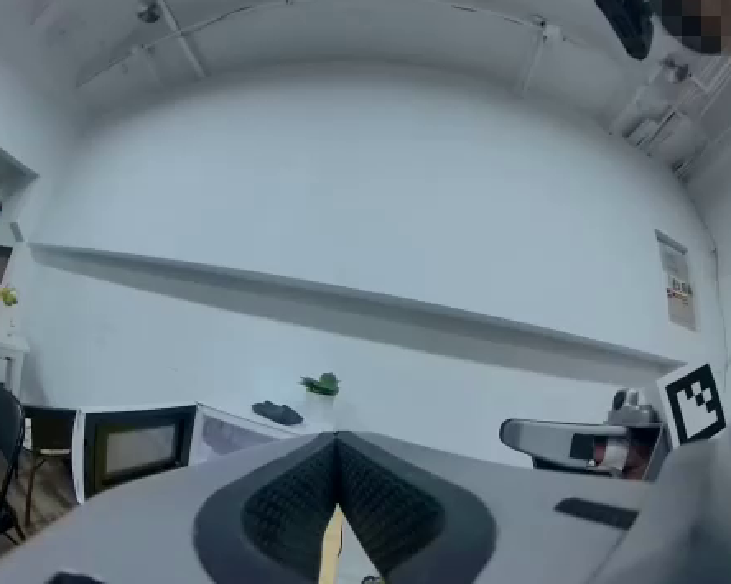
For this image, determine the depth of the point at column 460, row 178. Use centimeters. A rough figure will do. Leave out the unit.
99
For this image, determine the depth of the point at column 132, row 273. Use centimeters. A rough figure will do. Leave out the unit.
105
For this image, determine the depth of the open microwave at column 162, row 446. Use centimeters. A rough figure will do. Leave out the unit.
47
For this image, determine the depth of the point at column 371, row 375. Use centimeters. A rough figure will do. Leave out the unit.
92
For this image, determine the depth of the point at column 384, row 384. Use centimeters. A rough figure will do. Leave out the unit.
91
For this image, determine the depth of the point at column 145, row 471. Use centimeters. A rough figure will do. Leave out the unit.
40
